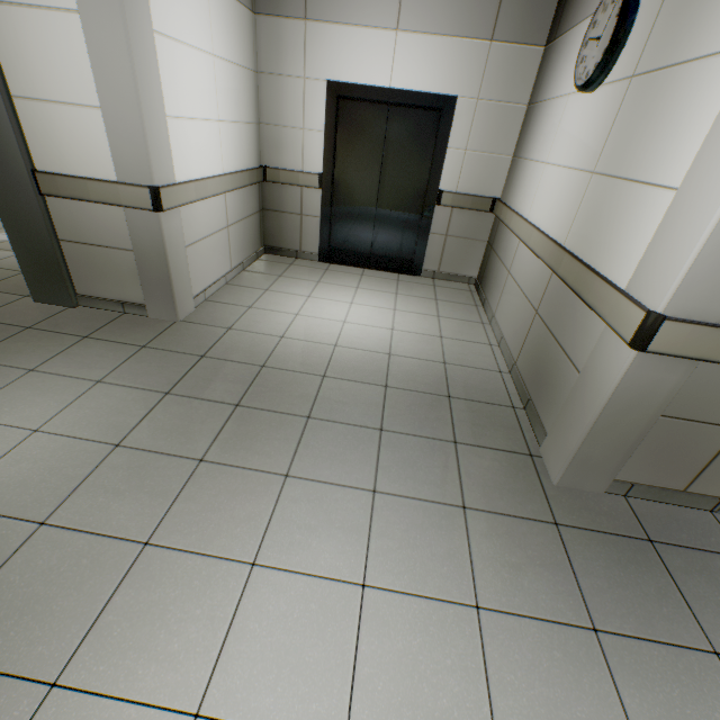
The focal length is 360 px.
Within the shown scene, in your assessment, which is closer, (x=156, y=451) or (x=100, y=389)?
(x=156, y=451)

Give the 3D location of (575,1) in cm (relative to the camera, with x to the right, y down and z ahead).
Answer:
(187, -311, 312)

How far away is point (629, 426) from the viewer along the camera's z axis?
190 centimetres

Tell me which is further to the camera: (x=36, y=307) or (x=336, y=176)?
(x=336, y=176)

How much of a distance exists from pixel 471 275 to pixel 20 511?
5.03 metres

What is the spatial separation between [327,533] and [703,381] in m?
1.97

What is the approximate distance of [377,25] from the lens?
12.6 ft

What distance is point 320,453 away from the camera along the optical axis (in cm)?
220

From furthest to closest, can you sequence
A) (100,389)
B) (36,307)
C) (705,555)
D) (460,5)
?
(460,5) > (36,307) > (100,389) > (705,555)

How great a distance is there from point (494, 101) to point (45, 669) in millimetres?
5518

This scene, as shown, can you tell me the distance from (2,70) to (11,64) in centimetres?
9

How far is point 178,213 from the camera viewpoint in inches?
121

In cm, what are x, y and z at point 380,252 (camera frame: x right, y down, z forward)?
(30, -155, 520)

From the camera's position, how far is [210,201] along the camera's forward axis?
3.62 metres

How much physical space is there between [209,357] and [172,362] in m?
0.27

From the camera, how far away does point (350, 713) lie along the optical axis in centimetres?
124

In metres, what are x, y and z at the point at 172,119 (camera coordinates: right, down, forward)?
(-1.49, -1.91, 2.86)

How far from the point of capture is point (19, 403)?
2.28m

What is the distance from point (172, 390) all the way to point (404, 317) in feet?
7.88

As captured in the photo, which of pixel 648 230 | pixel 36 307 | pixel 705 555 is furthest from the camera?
pixel 36 307

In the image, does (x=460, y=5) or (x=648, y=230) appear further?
(x=460, y=5)

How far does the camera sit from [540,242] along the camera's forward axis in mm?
2906

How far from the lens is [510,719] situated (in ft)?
4.16
